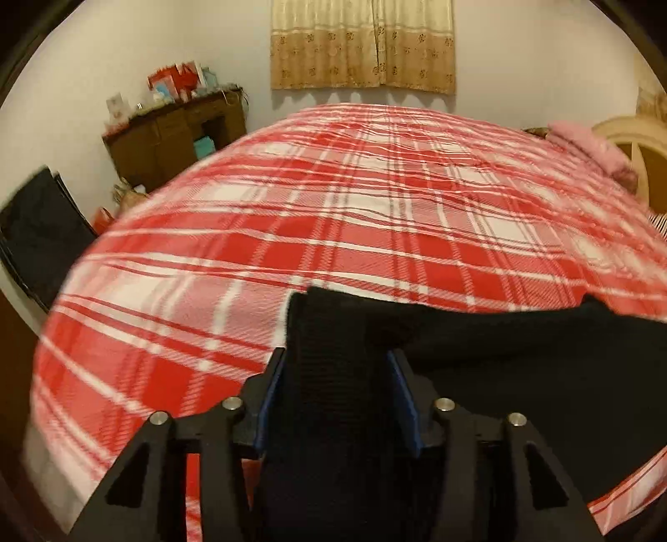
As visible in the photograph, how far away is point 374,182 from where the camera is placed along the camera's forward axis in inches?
12.02

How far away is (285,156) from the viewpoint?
360 mm

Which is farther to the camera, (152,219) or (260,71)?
(260,71)

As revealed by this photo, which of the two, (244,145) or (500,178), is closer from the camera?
(500,178)

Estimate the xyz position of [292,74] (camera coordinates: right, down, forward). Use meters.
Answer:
(-0.365, -1.798, 1.606)

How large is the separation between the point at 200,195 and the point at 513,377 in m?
0.35

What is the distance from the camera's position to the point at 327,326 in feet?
0.43

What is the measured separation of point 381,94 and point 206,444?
2.40m

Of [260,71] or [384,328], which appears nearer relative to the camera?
[384,328]

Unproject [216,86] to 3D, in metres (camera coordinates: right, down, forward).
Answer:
(-1.064, -1.784, 1.584)

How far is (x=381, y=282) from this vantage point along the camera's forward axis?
0.18 metres

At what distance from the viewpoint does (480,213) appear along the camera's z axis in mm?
263

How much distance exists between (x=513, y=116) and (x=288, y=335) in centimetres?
258.8

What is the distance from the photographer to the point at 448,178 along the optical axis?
13.22 inches

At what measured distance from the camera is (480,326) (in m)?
0.13

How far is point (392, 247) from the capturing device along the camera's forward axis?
211mm

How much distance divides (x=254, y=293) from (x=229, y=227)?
0.09 m

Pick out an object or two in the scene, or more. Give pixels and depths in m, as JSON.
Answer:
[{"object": "black pants", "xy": [520, 350], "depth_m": 0.126}]
